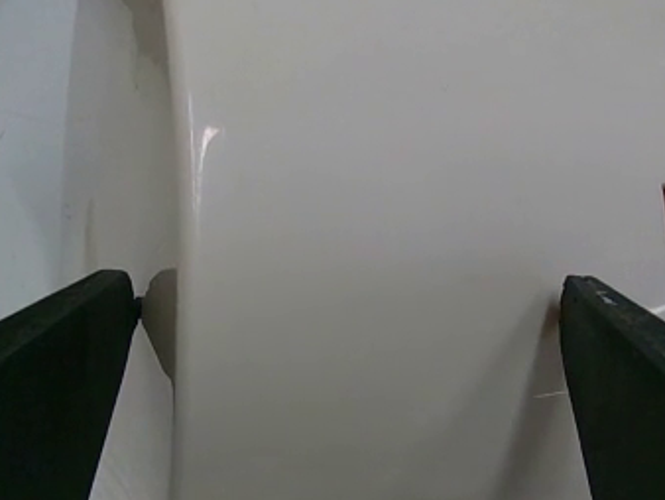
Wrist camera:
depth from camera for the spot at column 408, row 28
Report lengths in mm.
Around 151 millimeters
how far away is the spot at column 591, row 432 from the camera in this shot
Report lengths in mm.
Around 126 millimeters
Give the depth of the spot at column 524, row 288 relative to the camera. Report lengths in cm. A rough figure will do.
Around 15 centimeters
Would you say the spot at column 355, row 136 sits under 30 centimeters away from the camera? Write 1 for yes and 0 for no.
1
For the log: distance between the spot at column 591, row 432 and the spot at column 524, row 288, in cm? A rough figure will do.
Around 3 centimeters
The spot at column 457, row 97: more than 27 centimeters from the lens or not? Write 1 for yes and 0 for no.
0
